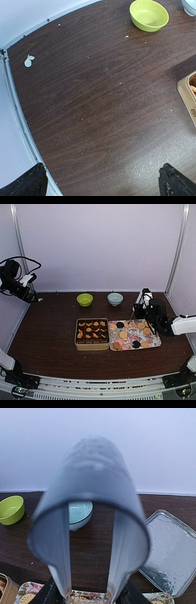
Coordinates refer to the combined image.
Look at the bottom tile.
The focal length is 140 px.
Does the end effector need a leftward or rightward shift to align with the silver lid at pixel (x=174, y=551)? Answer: Right
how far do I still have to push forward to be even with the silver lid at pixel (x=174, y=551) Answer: 13.6cm
